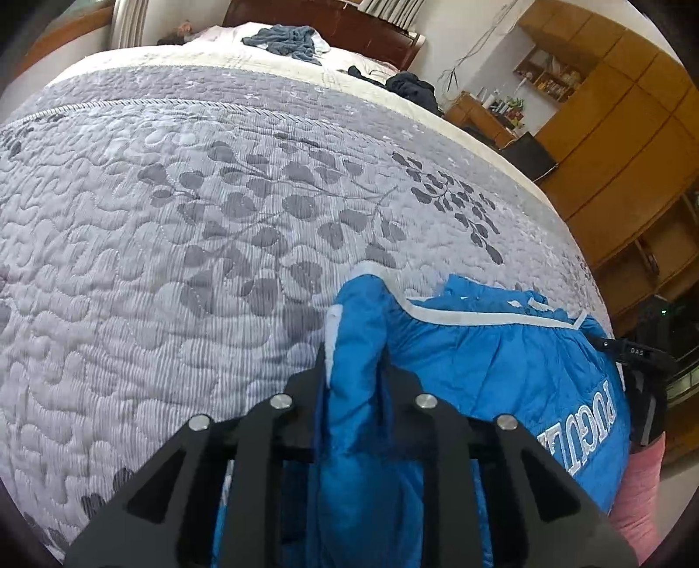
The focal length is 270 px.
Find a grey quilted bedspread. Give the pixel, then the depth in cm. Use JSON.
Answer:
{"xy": [174, 218], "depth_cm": 14.1}

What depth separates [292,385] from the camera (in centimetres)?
8.8

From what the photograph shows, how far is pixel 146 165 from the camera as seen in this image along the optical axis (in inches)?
5.74

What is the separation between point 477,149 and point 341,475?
0.69 meters

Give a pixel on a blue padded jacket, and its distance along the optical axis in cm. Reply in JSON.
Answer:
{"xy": [502, 358], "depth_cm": 16.4}

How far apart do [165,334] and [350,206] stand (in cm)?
16.5

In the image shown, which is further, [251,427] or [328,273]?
[328,273]

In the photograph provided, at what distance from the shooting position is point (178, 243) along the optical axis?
13.5cm

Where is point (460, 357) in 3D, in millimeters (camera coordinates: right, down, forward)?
(67, 41, 152)

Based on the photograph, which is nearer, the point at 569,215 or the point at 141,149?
the point at 141,149

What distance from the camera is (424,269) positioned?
215 mm

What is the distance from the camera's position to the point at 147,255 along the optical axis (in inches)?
4.82

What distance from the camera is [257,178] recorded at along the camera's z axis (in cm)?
18.6

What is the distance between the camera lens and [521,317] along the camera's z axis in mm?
191

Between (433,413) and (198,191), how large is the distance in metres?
0.19

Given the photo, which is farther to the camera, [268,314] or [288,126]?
[288,126]

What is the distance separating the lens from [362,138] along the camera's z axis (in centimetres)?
28.6

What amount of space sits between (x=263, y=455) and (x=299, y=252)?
132mm

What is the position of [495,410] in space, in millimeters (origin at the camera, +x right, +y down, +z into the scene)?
(94, 80, 146)
